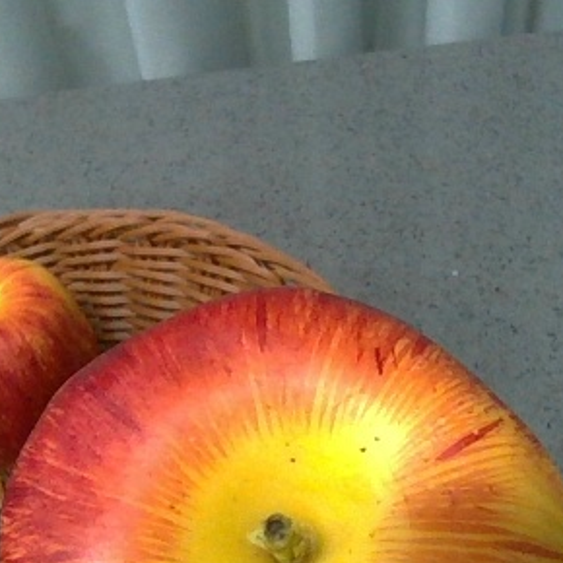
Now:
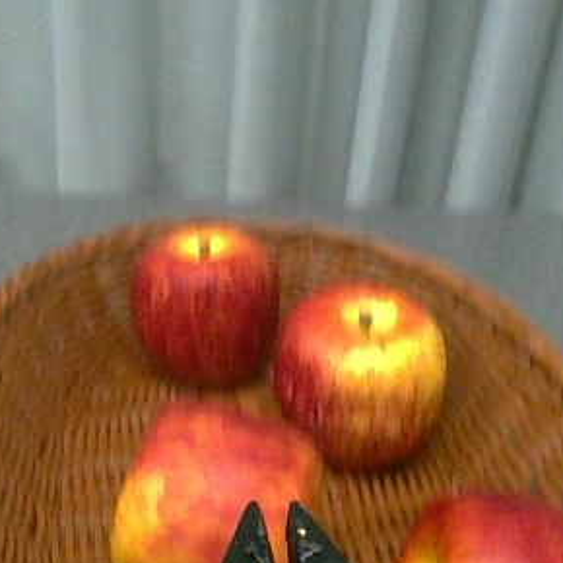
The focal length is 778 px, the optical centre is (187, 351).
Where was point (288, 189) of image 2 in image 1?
[220, 52]
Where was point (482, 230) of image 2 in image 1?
[468, 80]
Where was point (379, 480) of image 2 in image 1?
out of view
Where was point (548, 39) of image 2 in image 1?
out of view
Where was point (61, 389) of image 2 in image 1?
out of view
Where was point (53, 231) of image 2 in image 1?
out of view
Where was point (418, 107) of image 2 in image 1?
out of view
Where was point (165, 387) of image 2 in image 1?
out of view
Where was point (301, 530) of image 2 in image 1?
on the gripper
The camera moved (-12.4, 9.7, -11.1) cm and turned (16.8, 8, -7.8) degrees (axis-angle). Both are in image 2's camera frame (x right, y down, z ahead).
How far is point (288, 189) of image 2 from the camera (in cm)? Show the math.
Same point in image 1: (220, 52)
Lens distortion: small
With the camera's turn undone = (220, 52) rotated by (-16.8, -8, 7.8) degrees = (135, 293)
Disparity in x = 135 - 288 = -153 px
Pixels from centre = 135 - 187 = -52 px
Depth = (focal length * move right - pixels from centre * move ahead) / disparity = (778 * (-12.4) - (-52) * (-11.1)) / (-153) = (-9647.2 - 577.2) / (-153) = -10224.4 / (-153) = 66.8 cm
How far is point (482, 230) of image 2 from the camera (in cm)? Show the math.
Same point in image 1: (468, 80)
Lens distortion: small
With the camera's turn undone = (468, 80) rotated by (-16.8, -8, 7.8) degrees = (356, 353)
Disparity in x = 356 - 482 = -126 px
Pixels from centre = 356 - 187 = 169 px
Depth = (focal length * move right - pixels from centre * move ahead) / disparity = (778 * (-12.4) - 169 * (-11.1)) / (-126) = (-9647.2 - (-1875.9)) / (-126) = -7771.3 / (-126) = 61.7 cm
